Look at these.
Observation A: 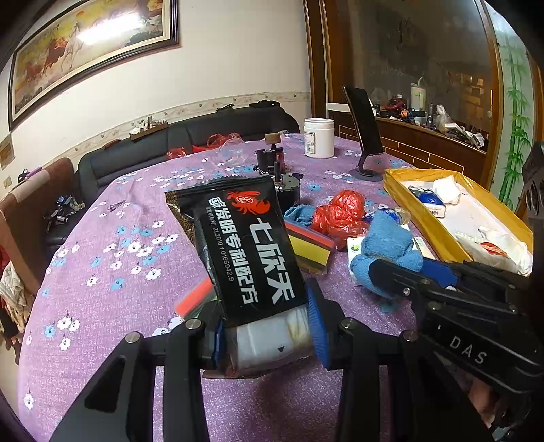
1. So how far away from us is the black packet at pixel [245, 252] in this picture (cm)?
9.9 centimetres
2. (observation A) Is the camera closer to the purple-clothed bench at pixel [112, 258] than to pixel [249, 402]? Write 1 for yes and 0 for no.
0
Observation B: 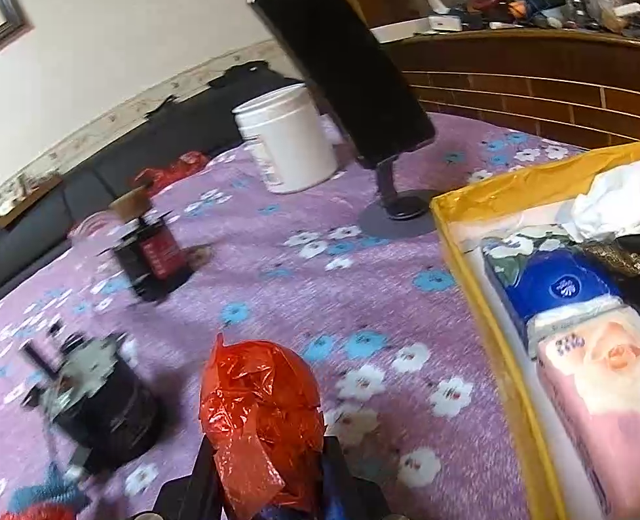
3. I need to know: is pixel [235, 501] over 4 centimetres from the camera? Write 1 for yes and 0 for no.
1
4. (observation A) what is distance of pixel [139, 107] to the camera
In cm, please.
122.9 centimetres
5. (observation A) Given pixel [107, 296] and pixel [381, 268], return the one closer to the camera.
pixel [381, 268]
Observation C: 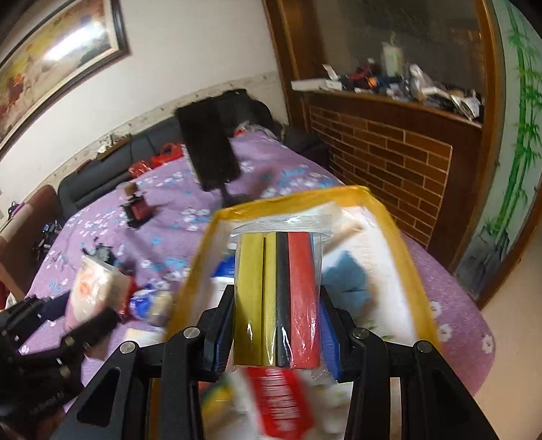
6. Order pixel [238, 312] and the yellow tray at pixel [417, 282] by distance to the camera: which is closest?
pixel [238, 312]
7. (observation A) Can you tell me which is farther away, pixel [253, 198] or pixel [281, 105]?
pixel [281, 105]
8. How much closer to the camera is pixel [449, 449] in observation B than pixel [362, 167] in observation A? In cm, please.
30.6 centimetres
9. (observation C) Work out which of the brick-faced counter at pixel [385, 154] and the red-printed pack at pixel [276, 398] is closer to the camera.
the red-printed pack
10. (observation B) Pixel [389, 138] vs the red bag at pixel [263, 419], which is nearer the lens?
the red bag at pixel [263, 419]
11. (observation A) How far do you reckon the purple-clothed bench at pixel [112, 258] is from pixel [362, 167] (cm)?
53.4 centimetres
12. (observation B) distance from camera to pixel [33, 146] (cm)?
134.1 centimetres
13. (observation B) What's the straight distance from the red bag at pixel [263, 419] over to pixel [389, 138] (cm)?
23.2 centimetres
